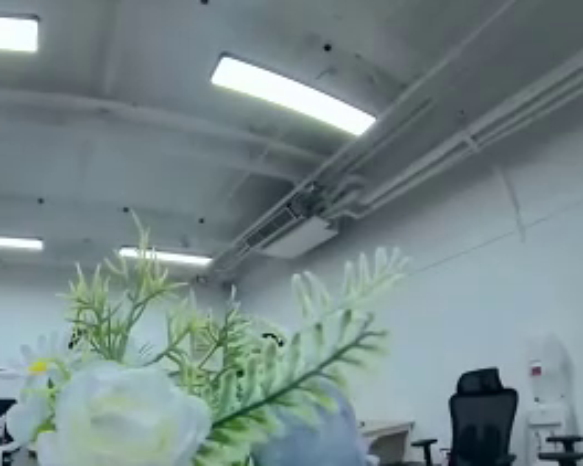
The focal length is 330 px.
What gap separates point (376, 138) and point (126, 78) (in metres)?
2.526

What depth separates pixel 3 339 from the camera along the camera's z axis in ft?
12.114

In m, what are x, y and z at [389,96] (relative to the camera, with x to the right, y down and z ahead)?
(1.092, -1.438, 3.852)

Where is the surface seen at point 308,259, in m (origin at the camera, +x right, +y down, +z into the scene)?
(0.252, 0.392, 5.361)

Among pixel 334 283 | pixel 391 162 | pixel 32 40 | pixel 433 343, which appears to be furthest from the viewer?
pixel 334 283

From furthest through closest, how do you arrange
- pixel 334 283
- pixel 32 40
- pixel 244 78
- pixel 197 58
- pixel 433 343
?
pixel 334 283
pixel 433 343
pixel 197 58
pixel 244 78
pixel 32 40

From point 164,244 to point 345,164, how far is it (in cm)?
300.6

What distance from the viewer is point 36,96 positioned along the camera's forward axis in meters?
2.360

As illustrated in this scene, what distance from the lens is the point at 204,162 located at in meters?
3.969

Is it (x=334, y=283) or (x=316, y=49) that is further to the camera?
(x=334, y=283)

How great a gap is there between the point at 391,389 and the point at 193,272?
3873 millimetres

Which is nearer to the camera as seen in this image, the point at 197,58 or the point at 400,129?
the point at 197,58

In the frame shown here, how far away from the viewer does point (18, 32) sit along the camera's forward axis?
1.346 metres

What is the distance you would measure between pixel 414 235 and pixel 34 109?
411.4 centimetres

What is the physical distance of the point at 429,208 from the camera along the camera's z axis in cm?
397.9

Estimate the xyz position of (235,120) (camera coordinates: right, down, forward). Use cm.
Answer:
(-53.8, -121.5, 368.8)

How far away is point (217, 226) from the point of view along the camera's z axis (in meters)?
5.213

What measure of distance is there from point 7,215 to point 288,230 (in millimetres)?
3883

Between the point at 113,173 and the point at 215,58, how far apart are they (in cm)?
177.2

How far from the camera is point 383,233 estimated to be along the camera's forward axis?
439.8 centimetres

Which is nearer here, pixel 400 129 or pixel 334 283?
pixel 400 129

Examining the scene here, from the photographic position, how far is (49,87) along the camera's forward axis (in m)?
2.575

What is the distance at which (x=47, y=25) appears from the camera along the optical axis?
212.7 cm
